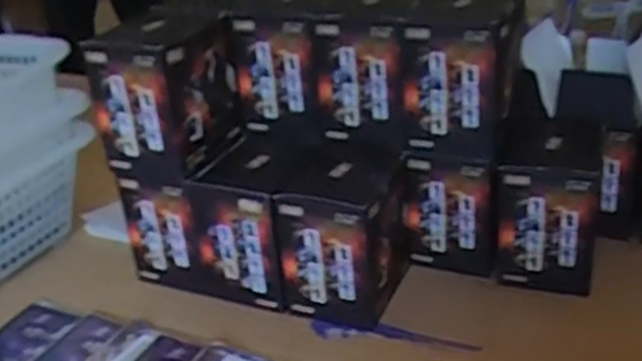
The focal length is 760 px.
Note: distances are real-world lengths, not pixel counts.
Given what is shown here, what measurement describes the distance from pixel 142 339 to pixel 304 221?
0.499 ft

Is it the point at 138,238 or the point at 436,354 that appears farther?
the point at 138,238

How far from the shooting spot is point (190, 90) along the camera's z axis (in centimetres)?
56.9

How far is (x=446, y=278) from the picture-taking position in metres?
0.625

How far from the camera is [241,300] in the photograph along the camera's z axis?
0.607 m

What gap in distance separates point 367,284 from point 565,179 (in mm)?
160

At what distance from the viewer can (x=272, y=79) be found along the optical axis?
609mm

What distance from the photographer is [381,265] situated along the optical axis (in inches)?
22.05

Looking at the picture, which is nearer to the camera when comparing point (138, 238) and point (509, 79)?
point (509, 79)

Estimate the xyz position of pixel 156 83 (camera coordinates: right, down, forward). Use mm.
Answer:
(-117, -69, 543)

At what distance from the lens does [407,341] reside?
55.0cm

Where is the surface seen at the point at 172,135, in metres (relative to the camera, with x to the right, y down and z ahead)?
(-0.109, -0.033, 0.561)

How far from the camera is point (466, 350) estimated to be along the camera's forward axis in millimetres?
538

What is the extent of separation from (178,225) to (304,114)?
0.438 ft

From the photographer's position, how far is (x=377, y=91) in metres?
0.576

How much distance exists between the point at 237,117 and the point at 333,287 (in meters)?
0.168

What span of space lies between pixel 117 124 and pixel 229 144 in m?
0.092

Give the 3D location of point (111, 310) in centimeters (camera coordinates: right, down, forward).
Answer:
(-16.8, 10.4, 61.4)

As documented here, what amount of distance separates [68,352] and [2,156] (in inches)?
6.86

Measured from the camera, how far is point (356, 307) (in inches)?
22.21

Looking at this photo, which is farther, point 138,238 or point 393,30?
point 138,238
